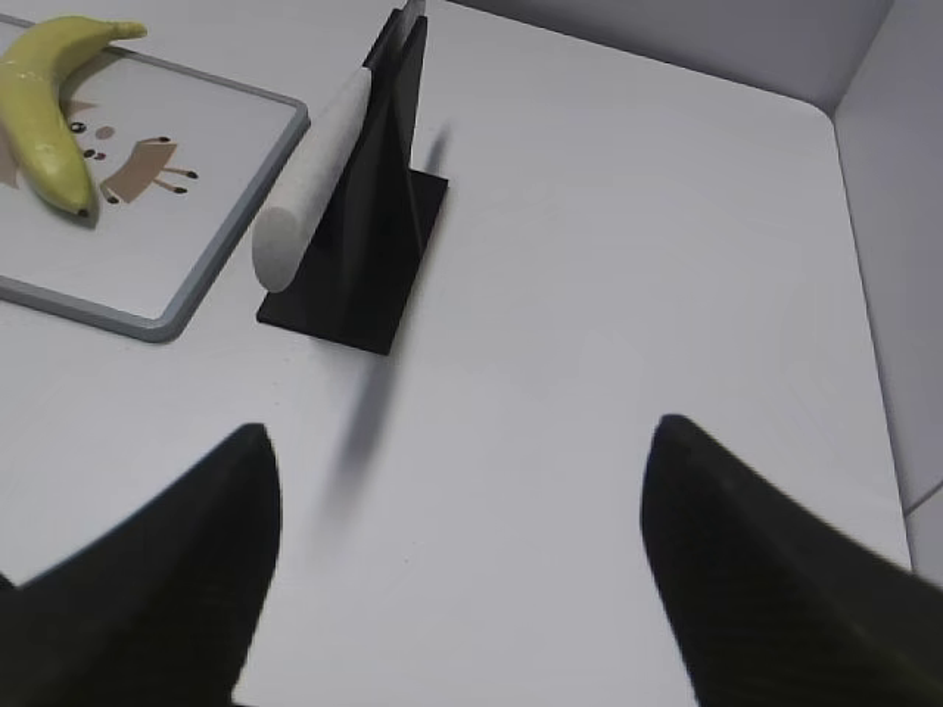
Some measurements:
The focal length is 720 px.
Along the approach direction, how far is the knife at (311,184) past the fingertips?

18.1 cm.

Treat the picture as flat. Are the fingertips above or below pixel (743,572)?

Above.

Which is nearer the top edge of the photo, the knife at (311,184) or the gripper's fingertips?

The knife at (311,184).

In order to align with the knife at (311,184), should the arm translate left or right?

Left.

